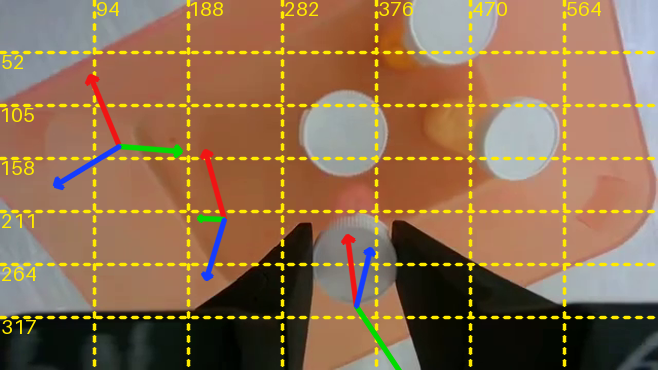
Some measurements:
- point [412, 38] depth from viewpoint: 100 millimeters.
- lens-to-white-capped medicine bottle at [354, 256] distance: 100 millimeters.
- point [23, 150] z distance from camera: 166 millimeters.
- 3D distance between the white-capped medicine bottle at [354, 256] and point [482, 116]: 66 millimeters.
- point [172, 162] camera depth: 170 millimeters.
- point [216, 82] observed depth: 161 millimeters.
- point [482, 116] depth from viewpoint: 115 millimeters.
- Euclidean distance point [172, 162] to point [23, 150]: 75 millimeters.
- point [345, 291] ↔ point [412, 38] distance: 79 millimeters.
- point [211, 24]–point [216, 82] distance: 26 millimeters.
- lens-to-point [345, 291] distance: 100 millimeters.
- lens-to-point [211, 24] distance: 155 millimeters.
